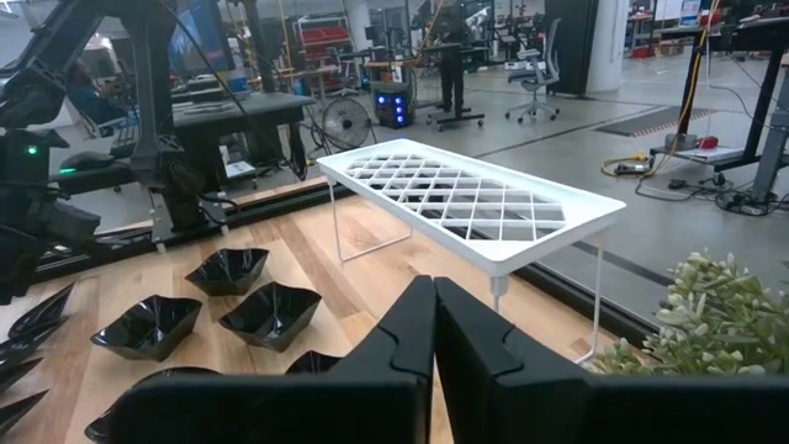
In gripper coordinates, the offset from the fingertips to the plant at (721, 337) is ten centimetres to the right, three centimetres down and two centimetres forward.
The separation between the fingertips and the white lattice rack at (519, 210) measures twenty-five centimetres.
